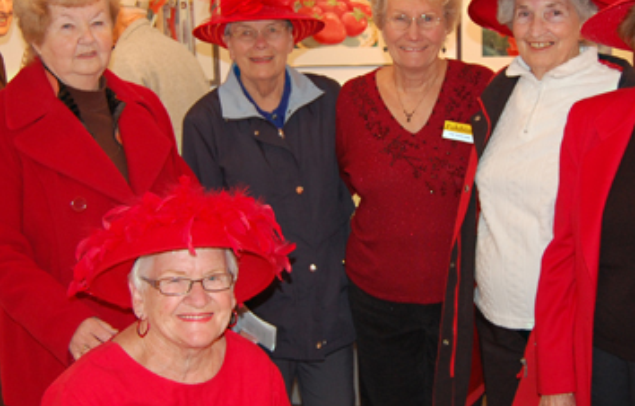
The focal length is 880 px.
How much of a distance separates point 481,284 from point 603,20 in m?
0.77

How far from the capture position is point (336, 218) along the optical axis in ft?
9.03

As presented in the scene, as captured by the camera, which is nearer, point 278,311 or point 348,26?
point 278,311

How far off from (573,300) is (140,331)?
1.02 metres

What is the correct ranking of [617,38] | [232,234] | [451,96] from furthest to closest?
[451,96] → [617,38] → [232,234]

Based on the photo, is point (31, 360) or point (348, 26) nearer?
point (31, 360)

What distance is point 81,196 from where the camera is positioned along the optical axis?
227 cm

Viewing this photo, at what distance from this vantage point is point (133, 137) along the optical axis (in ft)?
7.84

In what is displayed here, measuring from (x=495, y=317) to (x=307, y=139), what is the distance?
0.78m

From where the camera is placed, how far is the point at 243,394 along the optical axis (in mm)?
1949

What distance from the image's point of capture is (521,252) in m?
2.27

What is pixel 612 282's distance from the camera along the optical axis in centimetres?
200

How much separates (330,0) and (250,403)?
3.64 meters

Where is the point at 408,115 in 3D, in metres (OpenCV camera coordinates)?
(0.27, -0.26, 2.60)

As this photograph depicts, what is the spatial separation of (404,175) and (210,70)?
3107mm

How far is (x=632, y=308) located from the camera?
197 centimetres

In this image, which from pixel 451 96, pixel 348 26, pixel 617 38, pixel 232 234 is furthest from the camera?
pixel 348 26

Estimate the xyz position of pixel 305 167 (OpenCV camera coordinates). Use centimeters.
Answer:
(-3, -10, 266)

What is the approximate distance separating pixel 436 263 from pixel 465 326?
200mm

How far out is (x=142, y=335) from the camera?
6.18ft

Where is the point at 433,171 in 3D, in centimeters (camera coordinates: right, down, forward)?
(33, -9, 253)

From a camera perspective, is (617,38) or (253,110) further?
(253,110)

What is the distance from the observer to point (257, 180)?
264cm
